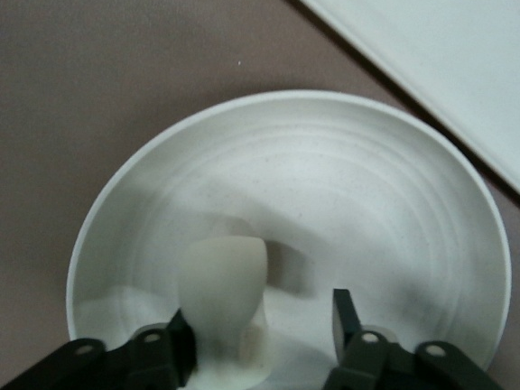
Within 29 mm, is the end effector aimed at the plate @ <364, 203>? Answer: nope
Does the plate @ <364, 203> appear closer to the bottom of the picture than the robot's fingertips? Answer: nope
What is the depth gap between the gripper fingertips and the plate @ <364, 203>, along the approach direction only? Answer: 0.6 cm
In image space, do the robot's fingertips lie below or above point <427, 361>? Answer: above
